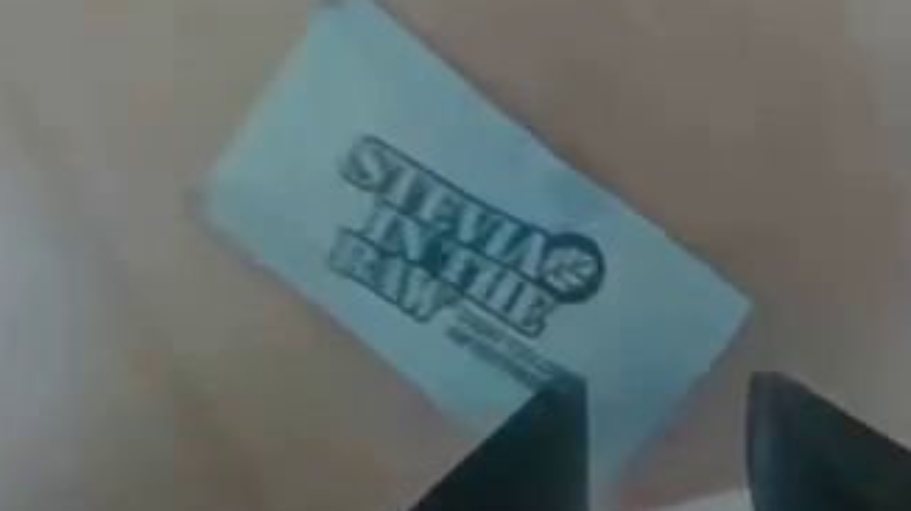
> What's the sideways correction so the jaws line up with the Stevia packet located at (479, 258)? Use m.
0.02 meters to the left
> Hand frame: the Stevia packet located at (479, 258)'s up/down offset from the tool axis? Use m.
0.02 meters up
> gripper pushed 0.019 meters where it points... still short of the Stevia packet located at (479, 258)? True or false?
false
